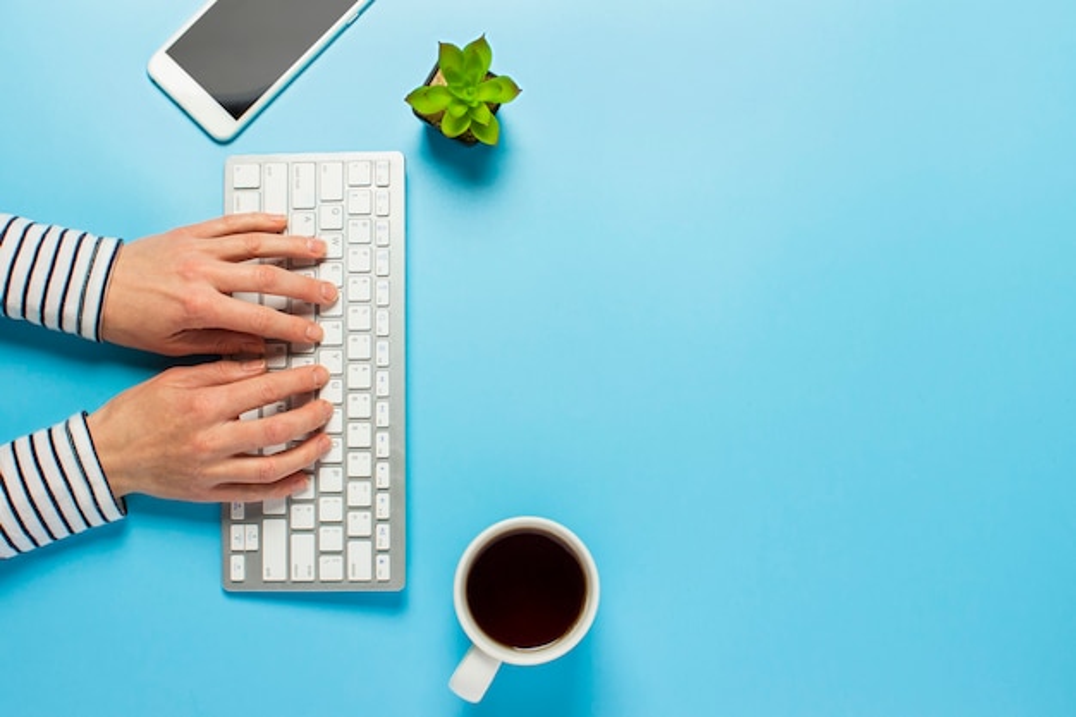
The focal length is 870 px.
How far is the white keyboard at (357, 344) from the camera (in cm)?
73.5
